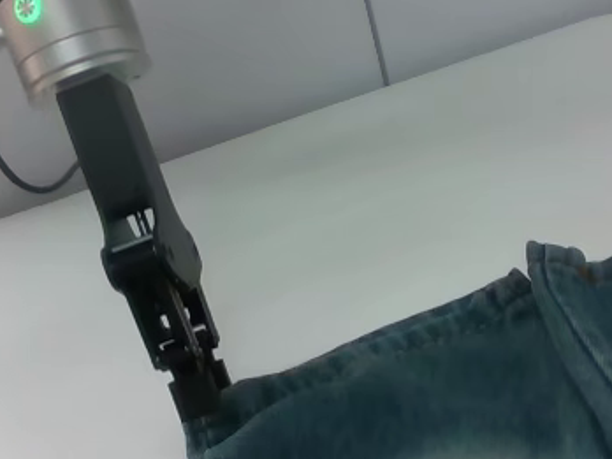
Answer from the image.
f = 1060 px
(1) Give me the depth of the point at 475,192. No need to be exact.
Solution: 25in from the camera.
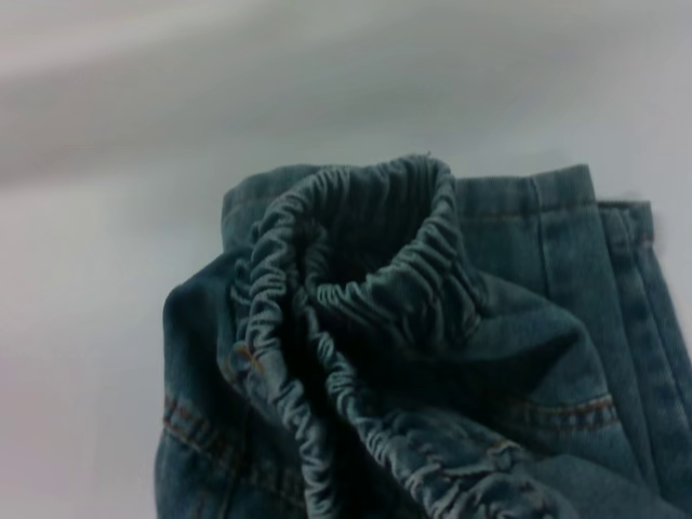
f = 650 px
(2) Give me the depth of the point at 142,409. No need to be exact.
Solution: 11in from the camera.
